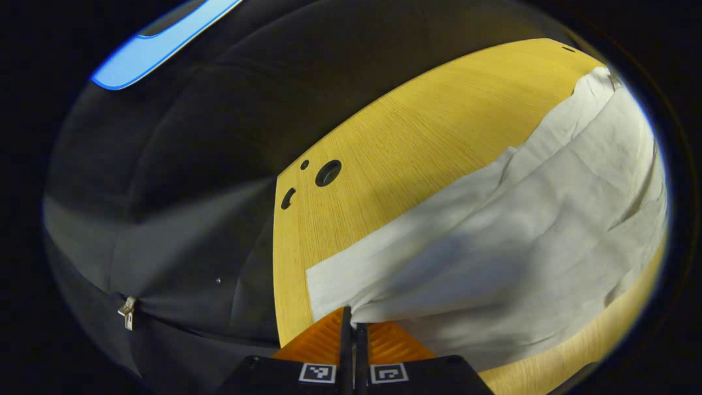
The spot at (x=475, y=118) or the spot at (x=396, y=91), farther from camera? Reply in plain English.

The spot at (x=396, y=91) is further.

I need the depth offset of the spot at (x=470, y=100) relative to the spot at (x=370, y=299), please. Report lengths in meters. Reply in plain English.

About 0.110 m further away.

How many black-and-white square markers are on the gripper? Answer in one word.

Two

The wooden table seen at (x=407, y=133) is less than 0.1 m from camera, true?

nope

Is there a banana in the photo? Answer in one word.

No

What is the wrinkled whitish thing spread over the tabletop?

A piece of cloth

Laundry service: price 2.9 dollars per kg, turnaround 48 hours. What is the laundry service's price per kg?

The laundry service costs 2.9 dollars per kg.

